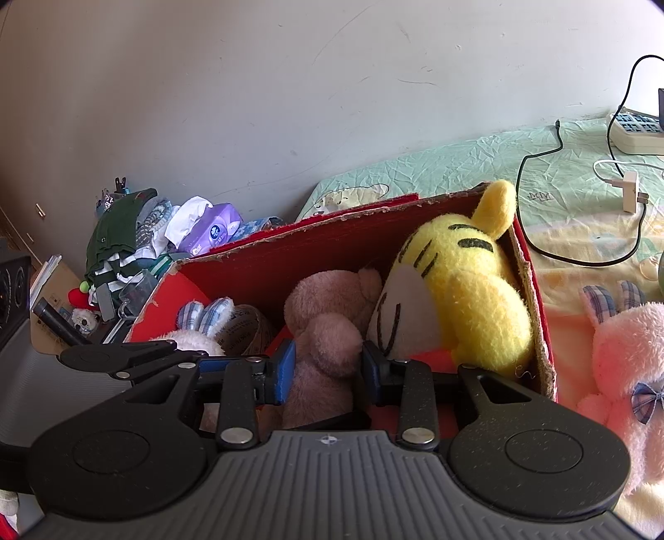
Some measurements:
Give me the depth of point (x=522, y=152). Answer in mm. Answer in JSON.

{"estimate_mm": 387}

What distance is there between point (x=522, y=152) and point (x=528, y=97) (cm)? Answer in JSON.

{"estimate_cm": 13.0}

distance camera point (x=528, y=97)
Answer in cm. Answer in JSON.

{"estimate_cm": 39.5}

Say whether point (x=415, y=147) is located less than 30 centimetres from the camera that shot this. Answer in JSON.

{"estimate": false}

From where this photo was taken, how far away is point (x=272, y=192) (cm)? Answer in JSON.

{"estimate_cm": 69.2}

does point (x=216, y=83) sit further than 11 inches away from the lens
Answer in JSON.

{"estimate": true}

